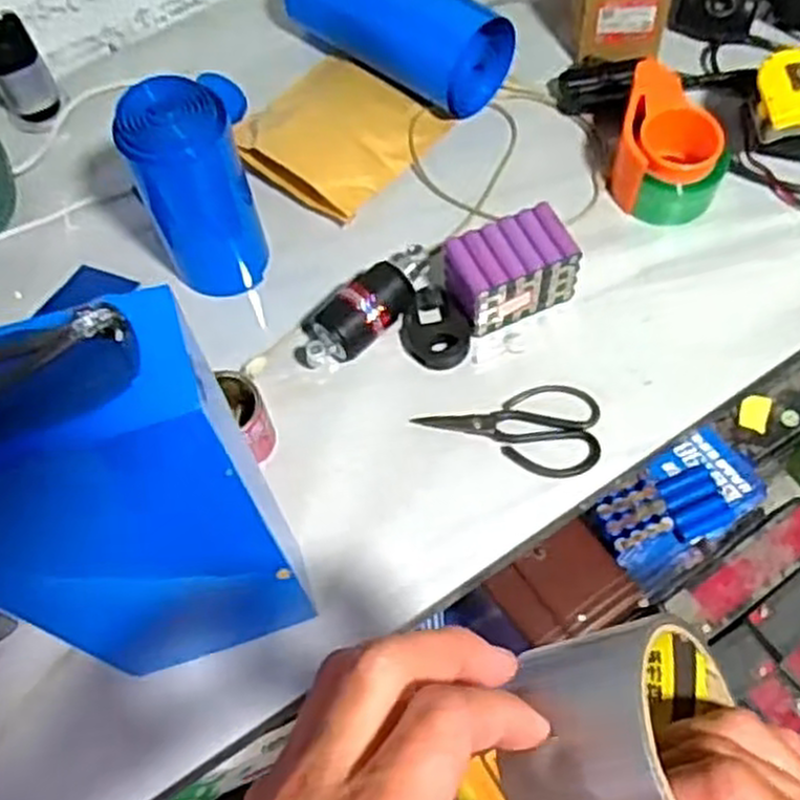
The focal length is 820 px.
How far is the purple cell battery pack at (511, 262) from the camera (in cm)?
76.5
